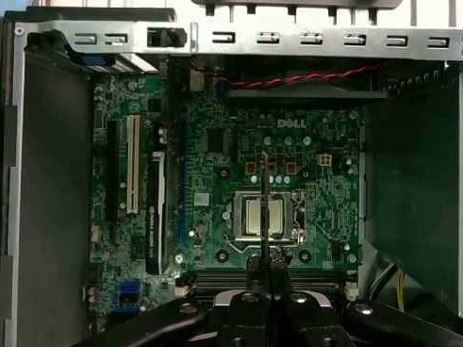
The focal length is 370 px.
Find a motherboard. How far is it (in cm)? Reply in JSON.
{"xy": [175, 187], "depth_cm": 29.7}
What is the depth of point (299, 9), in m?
0.359
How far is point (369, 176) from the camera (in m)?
0.345
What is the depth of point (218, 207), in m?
0.339
